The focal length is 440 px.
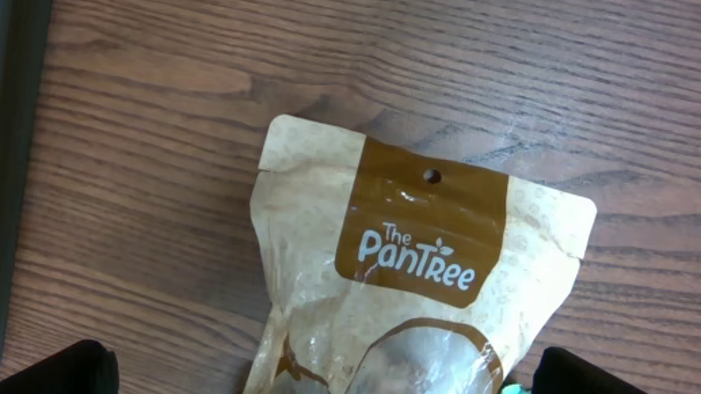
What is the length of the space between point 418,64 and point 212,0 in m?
0.105

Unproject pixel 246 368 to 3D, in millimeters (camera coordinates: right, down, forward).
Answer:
(-56, 93, 230)

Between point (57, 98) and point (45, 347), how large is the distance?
0.142 metres

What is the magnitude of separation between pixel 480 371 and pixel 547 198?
0.281ft

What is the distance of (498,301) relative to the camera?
19.9 cm

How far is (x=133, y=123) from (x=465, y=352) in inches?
7.82

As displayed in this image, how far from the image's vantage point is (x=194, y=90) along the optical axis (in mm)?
218

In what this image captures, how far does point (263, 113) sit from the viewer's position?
0.711 feet

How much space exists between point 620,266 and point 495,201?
0.230 feet

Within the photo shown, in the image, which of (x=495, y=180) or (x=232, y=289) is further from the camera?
(x=232, y=289)

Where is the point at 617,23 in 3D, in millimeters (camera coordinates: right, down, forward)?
(117, -76, 204)

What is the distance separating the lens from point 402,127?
0.699 ft

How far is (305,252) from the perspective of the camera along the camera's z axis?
183 mm

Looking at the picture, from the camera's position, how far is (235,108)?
21.8 cm

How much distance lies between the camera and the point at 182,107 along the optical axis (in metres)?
0.220

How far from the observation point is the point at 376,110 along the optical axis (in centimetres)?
21.3

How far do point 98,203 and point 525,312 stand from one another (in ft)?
0.730

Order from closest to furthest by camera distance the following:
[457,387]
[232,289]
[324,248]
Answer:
[324,248] → [457,387] → [232,289]

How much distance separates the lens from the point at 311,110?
21.5 cm

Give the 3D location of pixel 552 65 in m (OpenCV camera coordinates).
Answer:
(0.091, -0.059, 0.206)

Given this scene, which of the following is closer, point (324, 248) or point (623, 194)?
point (324, 248)

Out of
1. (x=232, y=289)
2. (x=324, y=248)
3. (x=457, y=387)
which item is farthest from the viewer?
(x=232, y=289)

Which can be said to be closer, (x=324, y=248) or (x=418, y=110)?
(x=324, y=248)
